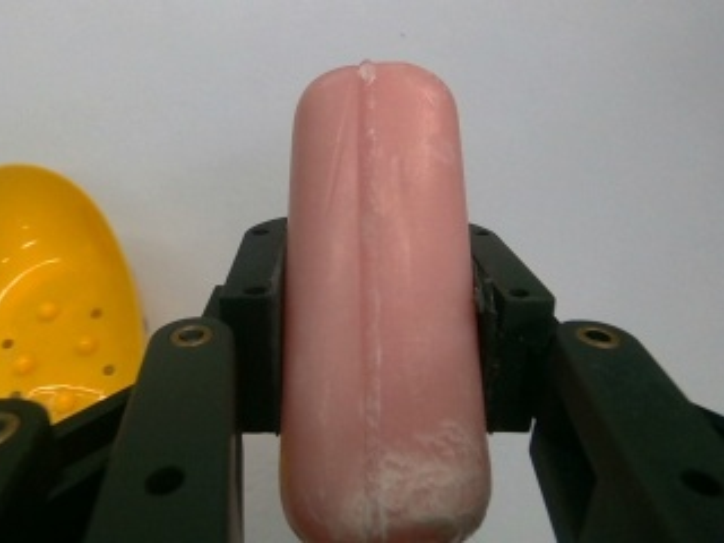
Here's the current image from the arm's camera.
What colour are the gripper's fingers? Black or very dark grey.
How far back from the spot at pixel (593, 460) is the spot at pixel (521, 53) along the optical axis, in cm? Digits only. 27.6
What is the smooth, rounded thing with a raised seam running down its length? It looks like a bar of soap.
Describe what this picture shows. A dark gripper holds a pink, soap-like bar above a pale surface, with part of a shiny yellow dish with small holes at the left.
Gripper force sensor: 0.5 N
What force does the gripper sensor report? The gripper force sensor reports 0.5 N.
I'd like the distance from the camera to the spot at pixel (80, 433). Measure in cm. Digits only. 6.7
